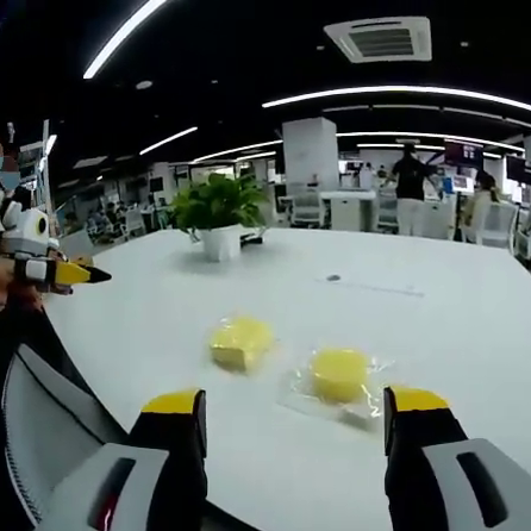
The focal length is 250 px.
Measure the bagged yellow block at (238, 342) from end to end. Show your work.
Actual size ≈ 10.4 cm
Edge pixels: (220, 366), (257, 320)
Size in pixels = √((257 - 220)² + (366 - 320)²) = 59 px
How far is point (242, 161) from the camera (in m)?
5.701
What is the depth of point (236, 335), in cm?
41.1
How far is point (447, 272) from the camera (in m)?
0.685
